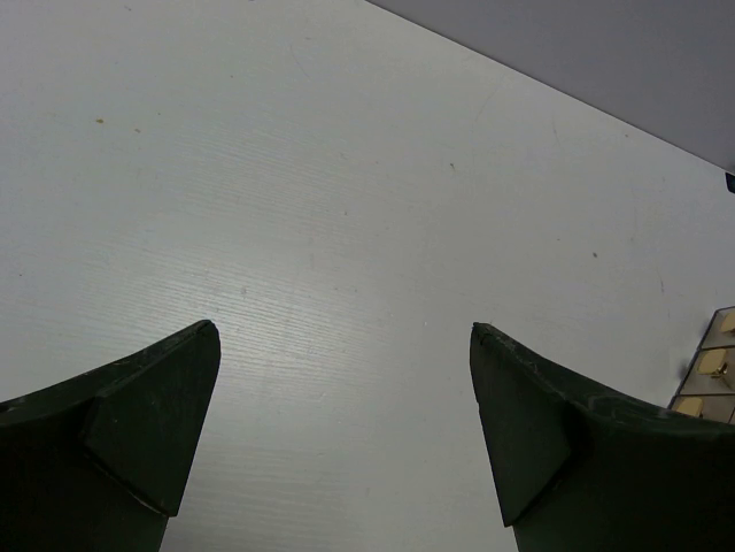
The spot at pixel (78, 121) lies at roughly 352 millimetres from the camera.
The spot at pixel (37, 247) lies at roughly 321 millimetres from the camera.
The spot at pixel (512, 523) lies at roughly 108 millimetres from the camera.
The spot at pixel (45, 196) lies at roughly 331 millimetres from the camera.
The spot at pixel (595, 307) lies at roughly 506 millimetres from the camera.
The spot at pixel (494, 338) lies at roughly 126 millimetres from the camera.
